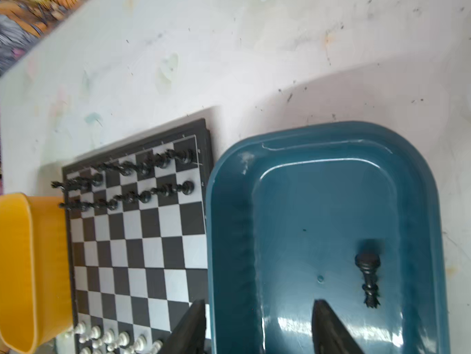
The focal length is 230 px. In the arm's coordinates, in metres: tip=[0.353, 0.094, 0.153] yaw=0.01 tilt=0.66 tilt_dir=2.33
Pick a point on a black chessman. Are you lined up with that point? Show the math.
Black chessman: at (368, 262)
Where the gripper would land, going straight down: (324, 237)
Error right in the picture ≈ 0.038 m
Error up in the picture ≈ -0.010 m
Picture right, in the arm's axes = (cos(yaw), sin(yaw)) = (cos(0.01), sin(0.01)) = (1.000, 0.010)
Picture up, in the arm's axes = (-sin(yaw), cos(yaw)) = (-0.010, 1.000)
Move = error right × picture right + error up × picture up = 0.038 × (1.000, 0.010) + (-0.010) × (-0.010, 1.000) = (0.038, -0.010) m
Target = tip + move = (0.353, 0.094) + (0.038, -0.010) = (0.391, 0.084) m
Length of the move = √(0.038² + (-0.010)²) = 0.039 m
Lined up (within 0.02 m)? 0.039 ≥ 0.02, so no
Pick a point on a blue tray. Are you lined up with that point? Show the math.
Blue tray: at (316, 193)
Where the gripper would land, going straight down: (324, 237)
Error right in the picture ≈ -0.008 m
Error up in the picture ≈ 0.038 m
Picture right, in the arm's axes = (cos(yaw), sin(yaw)) = (cos(0.01), sin(0.01)) = (1.000, 0.010)
Picture up, in the arm's axes = (-sin(yaw), cos(yaw)) = (-0.010, 1.000)
Move = error right × picture right + error up × picture up = -0.008 × (1.000, 0.010) + 0.038 × (-0.010, 1.000) = (-0.008, 0.038) m
Target = tip + move = (0.353, 0.094) + (-0.008, 0.038) = (0.345, 0.132) m
Length of the move = √((-0.008)² + 0.038²) = 0.039 m
Lined up (within 0.02 m)? 0.039 ≥ 0.02, so no
